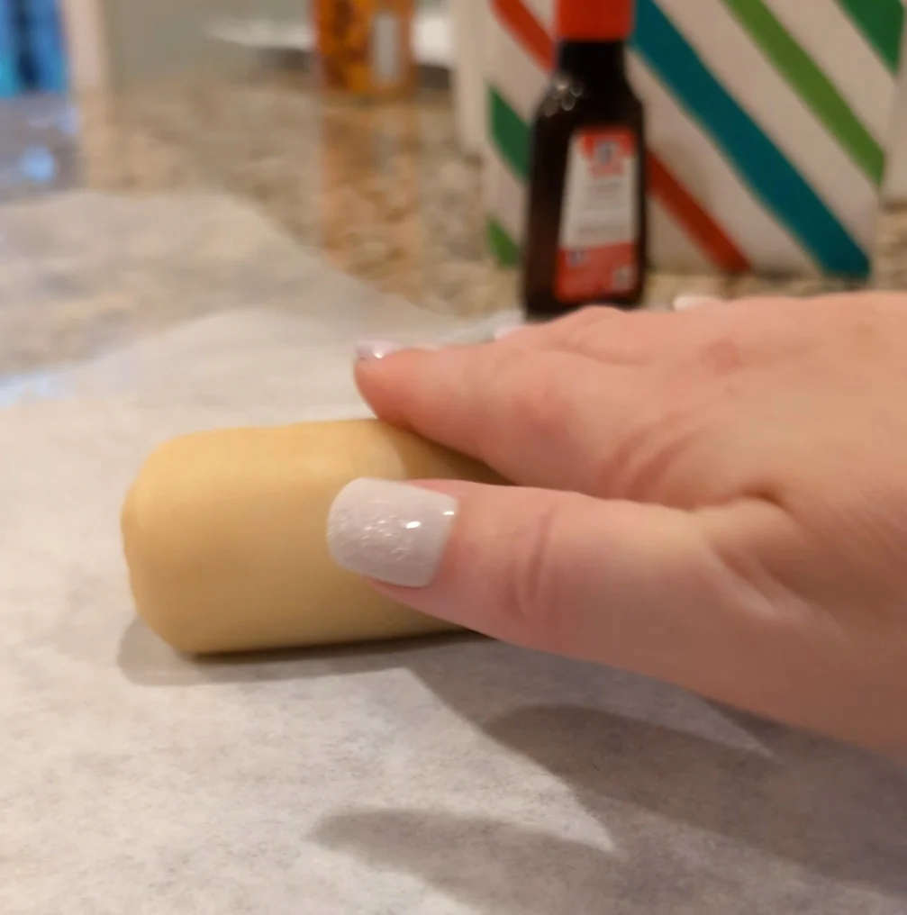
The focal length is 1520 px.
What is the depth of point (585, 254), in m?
0.366
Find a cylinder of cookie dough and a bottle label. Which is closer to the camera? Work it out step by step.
Cylinder of cookie dough: at (267, 535), depth ~ 22.8 cm
Bottle label: at (599, 217), depth ~ 36.0 cm
Depths: 22.8 < 36.0
Closer to the camera: cylinder of cookie dough
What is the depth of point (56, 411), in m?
0.305
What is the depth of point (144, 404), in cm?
31.2
